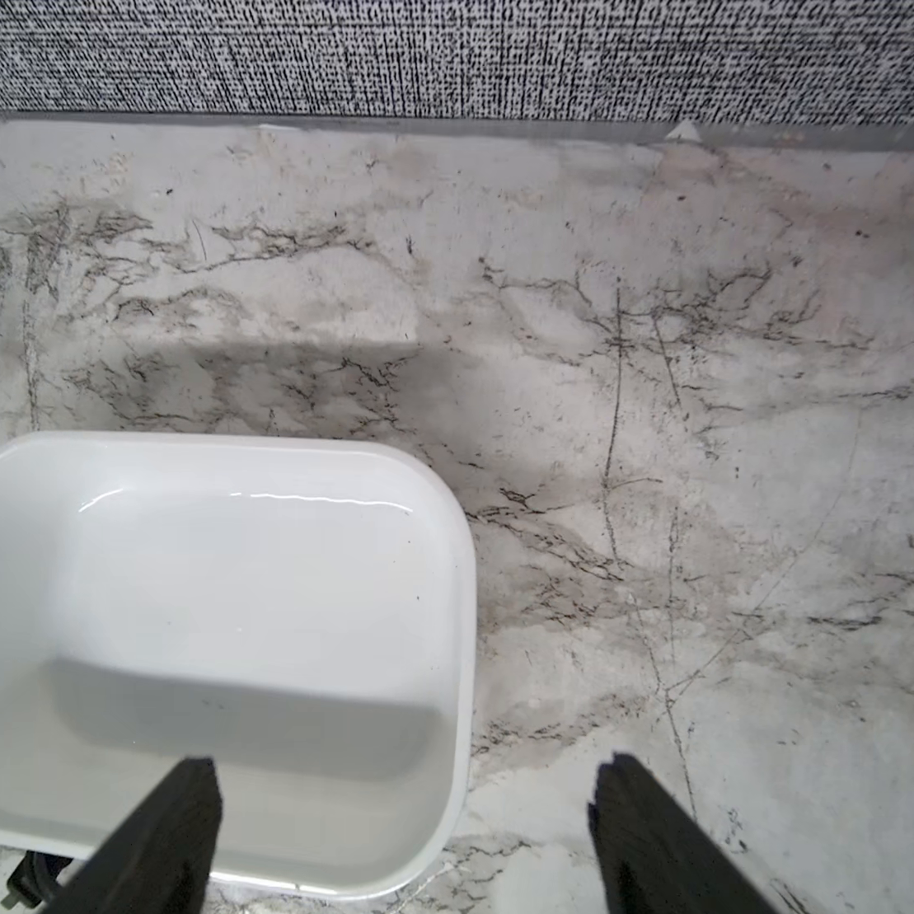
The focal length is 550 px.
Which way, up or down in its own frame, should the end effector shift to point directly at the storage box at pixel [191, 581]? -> Down.
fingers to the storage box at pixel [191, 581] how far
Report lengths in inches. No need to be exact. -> About 9 in.
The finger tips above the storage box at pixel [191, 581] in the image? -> No.
